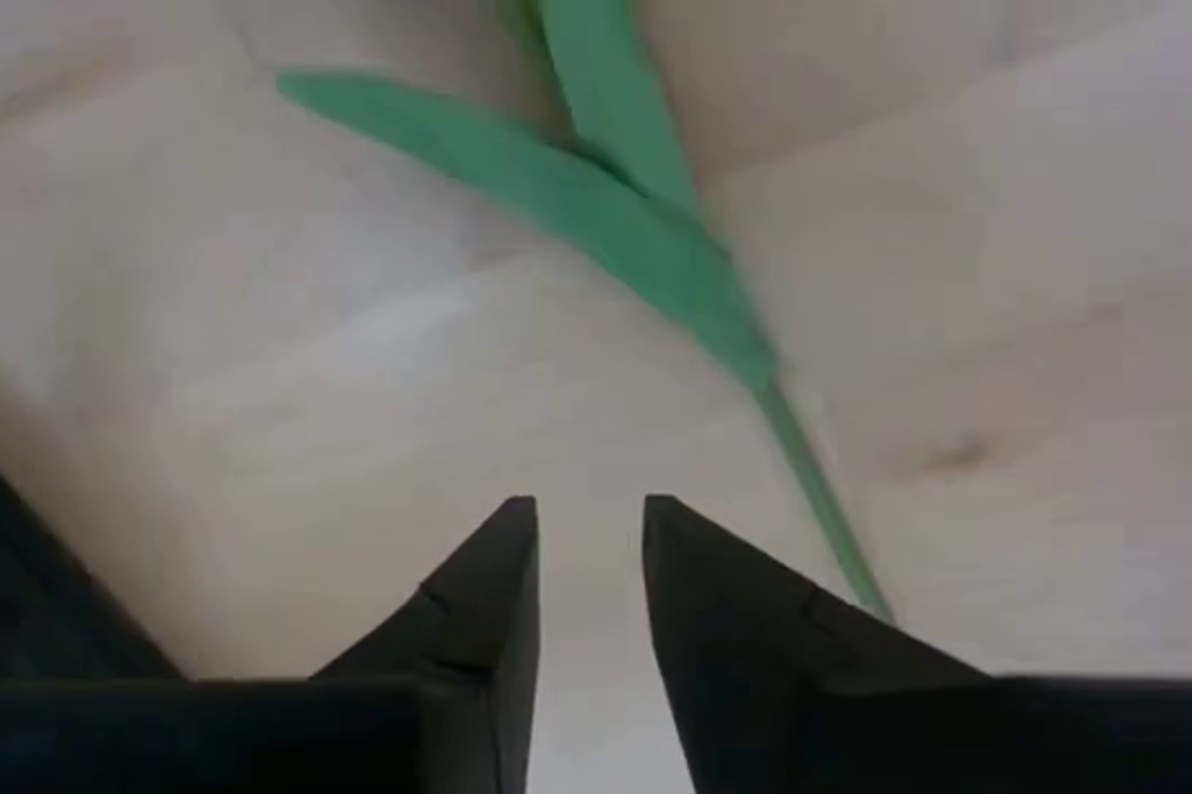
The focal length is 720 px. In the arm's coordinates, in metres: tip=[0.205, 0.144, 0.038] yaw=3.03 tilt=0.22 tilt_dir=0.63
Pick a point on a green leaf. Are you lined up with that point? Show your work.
Green leaf: at (639, 236)
Where the gripper would land: (610, 381)
Gap right in the image ≈ 0.004 m
Gap up in the image ≈ 0.032 m
Image right, in the arm's axes = (cos(yaw), sin(yaw)) = (cos(3.03), sin(3.03)) = (-0.994, 0.111)
Image up, in the arm's axes = (-sin(yaw), cos(yaw)) = (-0.111, -0.994)
Move = gap right × image right + gap up × image up = 0.004 × (-0.994, 0.111) + 0.032 × (-0.111, -0.994) = (-0.008, -0.031) m
New position = tip + move = (0.205, 0.144) + (-0.008, -0.031) = (0.197, 0.113) m
Length of the move = √((-0.008)² + (-0.031)²) = 0.032 m
Lined up (within 0.02 m)? 0.032 ≥ 0.02, so no
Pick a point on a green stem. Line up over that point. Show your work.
Green stem: at (821, 499)
Where the gripper would land: (610, 381)
Gap right in the image ≈ 0.048 m
Gap up in the image ≈ -0.025 m
Image right, in the arm's axes = (cos(yaw), sin(yaw)) = (cos(3.03), sin(3.03)) = (-0.994, 0.111)
Image up, in the arm's axes = (-sin(yaw), cos(yaw)) = (-0.111, -0.994)
Move = gap right × image right + gap up × image up = 0.048 × (-0.994, 0.111) + (-0.025) × (-0.111, -0.994) = (-0.045, 0.030) m
New position = tip + move = (0.205, 0.144) + (-0.045, 0.030) = (0.160, 0.174) m
Length of the move = √((-0.045)² + 0.030²) = 0.054 m
Lined up before moving (within 0.02 m)? 0.054 ≥ 0.02, so no
